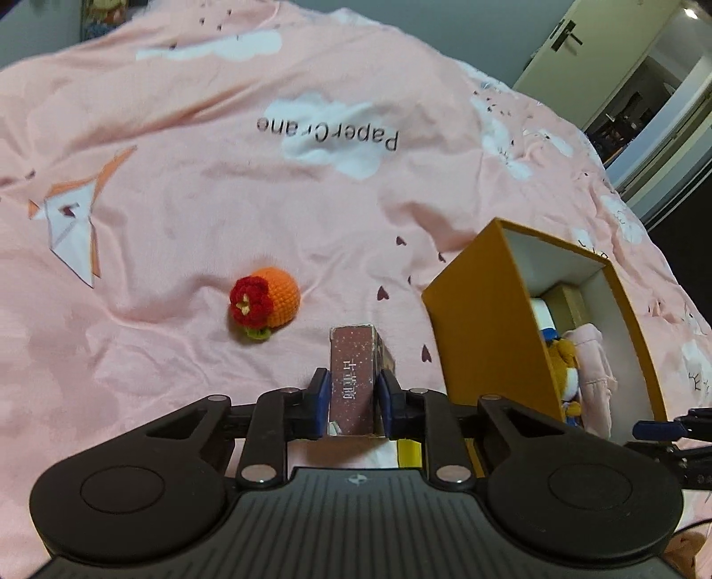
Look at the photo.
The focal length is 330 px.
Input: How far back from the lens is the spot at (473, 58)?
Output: approx. 55.4 inches
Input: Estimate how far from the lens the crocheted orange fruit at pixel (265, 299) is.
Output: approx. 7.7 inches
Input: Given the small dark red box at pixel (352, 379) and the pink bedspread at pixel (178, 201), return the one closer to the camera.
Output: the small dark red box
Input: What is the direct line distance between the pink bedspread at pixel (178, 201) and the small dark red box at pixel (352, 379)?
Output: approx. 7.6 inches
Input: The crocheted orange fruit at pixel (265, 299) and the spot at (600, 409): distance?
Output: approx. 11.7 inches
